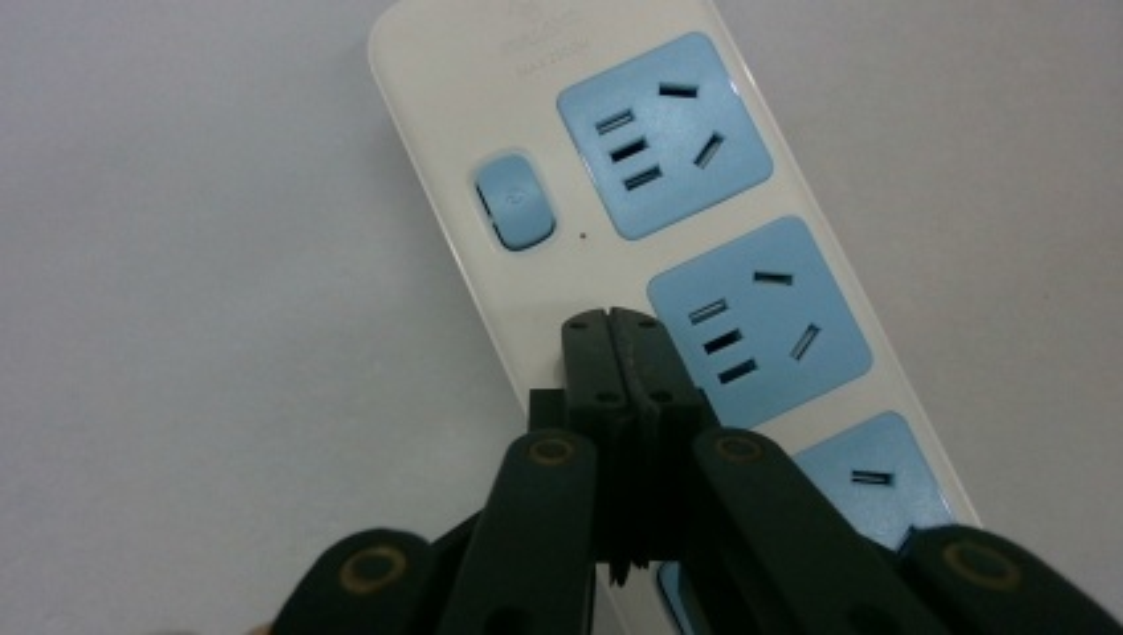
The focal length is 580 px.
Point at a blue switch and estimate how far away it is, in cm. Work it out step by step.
Pixel: (515, 202)
Edges: (496, 160), (534, 242)
Apparent span = √((534 − 496)² + (242 − 160)²) = 90 px
Actual span ≈ 1.8 cm
Distance from the camera = focal length × actual span / apparent span = 580 × 1.8 / 90 = 11.6 cm
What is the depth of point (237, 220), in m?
0.15
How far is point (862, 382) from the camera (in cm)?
11.0
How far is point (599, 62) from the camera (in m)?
0.12
